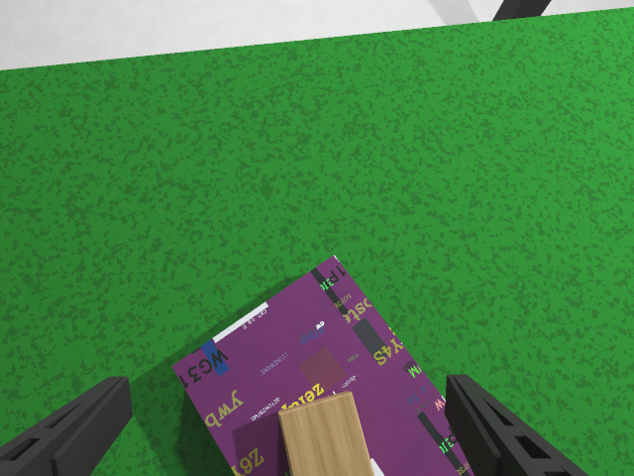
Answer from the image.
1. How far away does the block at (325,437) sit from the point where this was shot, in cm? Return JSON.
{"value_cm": 21.4}
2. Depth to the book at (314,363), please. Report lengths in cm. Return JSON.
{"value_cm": 24.9}
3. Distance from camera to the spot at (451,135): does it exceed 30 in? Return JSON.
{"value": false}
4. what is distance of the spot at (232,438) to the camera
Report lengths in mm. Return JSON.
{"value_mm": 231}
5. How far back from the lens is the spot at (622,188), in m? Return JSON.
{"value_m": 0.351}
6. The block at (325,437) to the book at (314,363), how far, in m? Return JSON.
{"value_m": 0.047}
